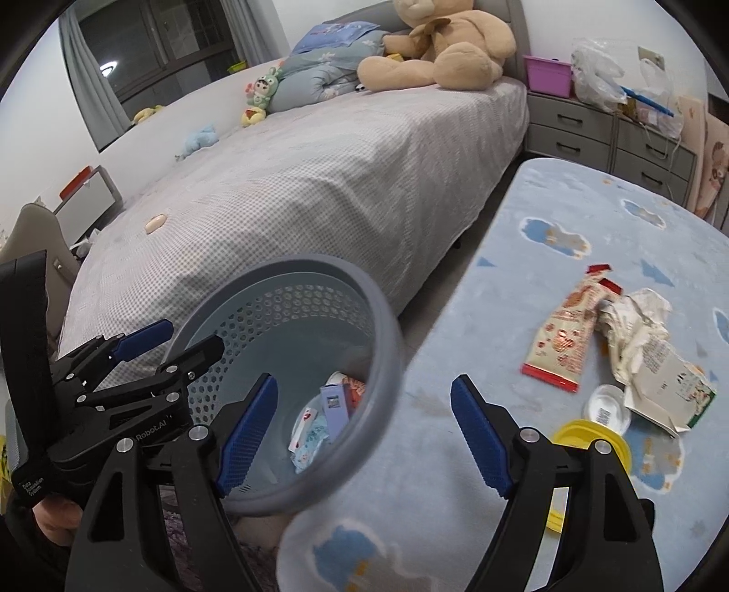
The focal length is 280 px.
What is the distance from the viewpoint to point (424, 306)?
76.3 centimetres

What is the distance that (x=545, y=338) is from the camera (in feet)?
0.578

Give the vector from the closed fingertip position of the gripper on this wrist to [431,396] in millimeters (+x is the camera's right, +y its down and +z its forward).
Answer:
(45, 27, 55)

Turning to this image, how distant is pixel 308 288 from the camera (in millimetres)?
321

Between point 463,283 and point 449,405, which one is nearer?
point 449,405

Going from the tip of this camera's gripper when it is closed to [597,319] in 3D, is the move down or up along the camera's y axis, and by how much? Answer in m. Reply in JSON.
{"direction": "up", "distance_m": 0.025}

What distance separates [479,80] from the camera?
0.633m

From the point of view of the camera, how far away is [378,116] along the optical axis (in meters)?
0.498

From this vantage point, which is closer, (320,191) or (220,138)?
(320,191)

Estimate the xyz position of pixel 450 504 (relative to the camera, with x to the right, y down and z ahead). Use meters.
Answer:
(0.052, 0.122, 0.133)

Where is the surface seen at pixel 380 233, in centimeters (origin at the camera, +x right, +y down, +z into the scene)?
(2.8, -12.7, 48.8)

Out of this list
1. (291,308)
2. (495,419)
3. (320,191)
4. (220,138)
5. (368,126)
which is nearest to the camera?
(495,419)

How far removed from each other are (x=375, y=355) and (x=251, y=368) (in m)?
0.251

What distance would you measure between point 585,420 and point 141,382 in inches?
10.21

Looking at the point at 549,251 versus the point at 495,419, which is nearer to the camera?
the point at 495,419

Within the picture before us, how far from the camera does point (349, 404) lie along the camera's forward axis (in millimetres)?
358

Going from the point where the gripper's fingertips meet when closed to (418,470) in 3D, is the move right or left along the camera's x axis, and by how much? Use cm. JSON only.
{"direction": "right", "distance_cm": 3.3}

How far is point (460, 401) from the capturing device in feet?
0.344

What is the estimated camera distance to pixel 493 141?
727 millimetres

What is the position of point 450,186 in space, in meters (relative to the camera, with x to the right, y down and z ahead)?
(0.212, -0.293, 0.627)

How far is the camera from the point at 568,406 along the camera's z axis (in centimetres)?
14.8

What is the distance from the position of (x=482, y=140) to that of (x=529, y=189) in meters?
0.486

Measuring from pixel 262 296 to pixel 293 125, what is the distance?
0.619 m

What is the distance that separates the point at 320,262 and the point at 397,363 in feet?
0.455

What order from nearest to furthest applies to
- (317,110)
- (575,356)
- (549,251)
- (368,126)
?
(575,356), (549,251), (368,126), (317,110)

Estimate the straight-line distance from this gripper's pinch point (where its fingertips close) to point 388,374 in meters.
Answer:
0.055

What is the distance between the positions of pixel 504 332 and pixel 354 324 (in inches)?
6.75
